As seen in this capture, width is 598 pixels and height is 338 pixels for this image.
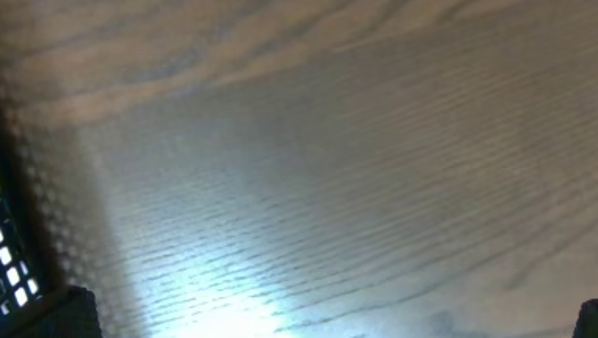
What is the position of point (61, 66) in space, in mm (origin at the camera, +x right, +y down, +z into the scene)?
(-138, -60, 304)

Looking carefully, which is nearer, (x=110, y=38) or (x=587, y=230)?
(x=110, y=38)

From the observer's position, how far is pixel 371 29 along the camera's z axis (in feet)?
0.978

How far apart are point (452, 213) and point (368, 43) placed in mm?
120

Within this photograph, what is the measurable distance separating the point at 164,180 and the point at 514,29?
0.232 meters

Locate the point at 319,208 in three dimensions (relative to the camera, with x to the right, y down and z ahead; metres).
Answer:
(0.014, 0.024, 0.321)

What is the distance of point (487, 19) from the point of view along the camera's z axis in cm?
29.6

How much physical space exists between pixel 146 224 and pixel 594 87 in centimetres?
29.2

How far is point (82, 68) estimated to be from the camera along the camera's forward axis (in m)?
0.305

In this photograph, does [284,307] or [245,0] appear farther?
[284,307]

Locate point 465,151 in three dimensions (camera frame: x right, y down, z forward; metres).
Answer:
(0.105, -0.011, 0.313)

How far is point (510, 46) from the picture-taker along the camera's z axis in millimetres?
299

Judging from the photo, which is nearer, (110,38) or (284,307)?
(110,38)

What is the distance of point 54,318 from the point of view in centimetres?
8.9

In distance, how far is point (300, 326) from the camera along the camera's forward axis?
0.338 meters

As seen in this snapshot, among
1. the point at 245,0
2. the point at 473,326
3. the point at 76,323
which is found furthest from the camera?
the point at 473,326

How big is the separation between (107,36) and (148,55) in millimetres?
25

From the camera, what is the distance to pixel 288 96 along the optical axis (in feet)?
1.007

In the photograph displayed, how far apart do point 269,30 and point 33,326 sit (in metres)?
0.241

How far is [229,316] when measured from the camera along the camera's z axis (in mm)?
336

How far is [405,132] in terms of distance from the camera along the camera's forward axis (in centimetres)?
31.1

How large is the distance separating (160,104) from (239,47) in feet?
0.190

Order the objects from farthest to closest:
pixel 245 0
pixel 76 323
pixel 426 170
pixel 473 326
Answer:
pixel 473 326 > pixel 426 170 > pixel 245 0 > pixel 76 323
